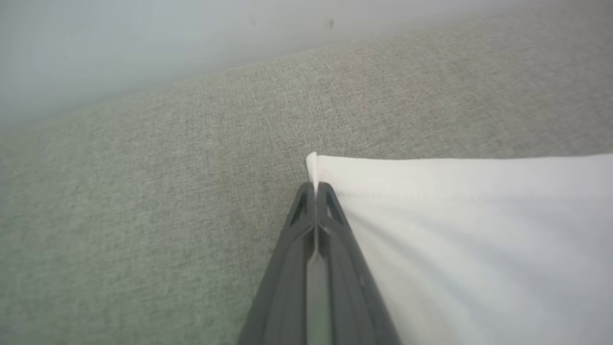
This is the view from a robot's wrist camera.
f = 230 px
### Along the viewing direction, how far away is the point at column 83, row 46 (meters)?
That's 0.203 m.

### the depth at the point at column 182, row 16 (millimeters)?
Its depth is about 210 mm.

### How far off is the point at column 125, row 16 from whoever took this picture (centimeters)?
Estimated at 19.5 cm.

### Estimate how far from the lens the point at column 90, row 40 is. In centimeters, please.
Roughly 20.2 cm.

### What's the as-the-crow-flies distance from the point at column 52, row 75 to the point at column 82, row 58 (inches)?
Looks like 1.5 in.

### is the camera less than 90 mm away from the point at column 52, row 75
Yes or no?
No

